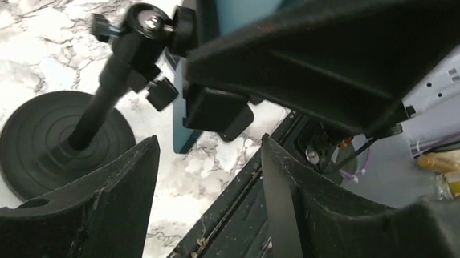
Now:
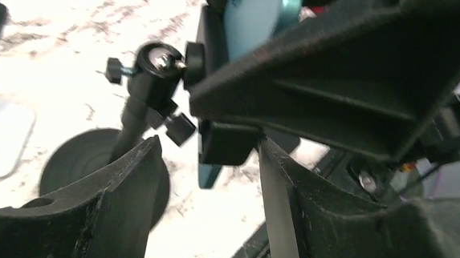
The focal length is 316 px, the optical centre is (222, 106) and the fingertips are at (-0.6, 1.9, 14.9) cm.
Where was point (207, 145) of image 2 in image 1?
[194, 109]
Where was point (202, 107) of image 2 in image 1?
[198, 72]
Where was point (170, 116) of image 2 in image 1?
[153, 80]
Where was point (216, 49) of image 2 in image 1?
[205, 16]
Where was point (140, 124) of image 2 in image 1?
[121, 87]
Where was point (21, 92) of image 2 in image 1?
out of view
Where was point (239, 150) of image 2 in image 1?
[224, 116]
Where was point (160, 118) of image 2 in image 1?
[144, 82]
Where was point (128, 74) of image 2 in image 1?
[116, 34]
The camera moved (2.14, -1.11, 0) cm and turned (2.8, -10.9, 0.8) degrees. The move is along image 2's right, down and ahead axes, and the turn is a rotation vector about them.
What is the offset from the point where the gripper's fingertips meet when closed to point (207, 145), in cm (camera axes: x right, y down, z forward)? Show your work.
Same point in image 1: (194, 109)
Lens distortion: small
Corrected for the turn = (194, 109) rotated by (-2.8, 10.9, -0.8) degrees = (254, 124)
Parallax in x = 254 - 207 = 47 px
Pixels from centre = 254 - 222 = 32 px
Depth = (focal length · move right - pixels from centre · move ahead) / parallax = (316 · 2.14 - 32 · 0) / 47 = (676.24 - 0) / 47 = 676.24 / 47 = 14.4 cm
Right of the camera = (x - centre x) · depth / focal length = (207 - 222) · 14.4 / 316 = -0.7 cm
Down from the camera = (y - centre y) · depth / focal length = (145 - 106) · 14.4 / 316 = 1.8 cm
From the fingertips = (right, down, depth) - fingertips = (-0.7, 1.8, 14.4) - (-0.6, 1.9, 14.9) = (-0.1, -0.1, -0.5) cm
Between the fingers? yes
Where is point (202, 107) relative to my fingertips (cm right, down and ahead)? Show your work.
Same point in image 1: (198, 72)
Lens distortion: small
Corrected for the turn = (198, 72) rotated by (-2.8, 10.9, -0.8) degrees = (258, 87)
Parallax in x = 258 - 202 = 56 px
Pixels from centre = 258 - 222 = 36 px
Depth = (focal length · move right - pixels from centre · move ahead) / parallax = (316 · 2.14 - 36 · 0) / 56 = (676.24 - 0) / 56 = 676.24 / 56 = 12.1 cm
Right of the camera = (x - centre x) · depth / focal length = (202 - 222) · 12.1 / 316 = -0.8 cm
Down from the camera = (y - centre y) · depth / focal length = (107 - 106) · 12.1 / 316 = 0.0 cm
From the fingertips = (right, down, depth) - fingertips = (-0.8, 0.0, 12.1) - (-0.6, 1.9, 14.9) = (-0.2, -1.9, -2.8) cm
Between the fingers? no
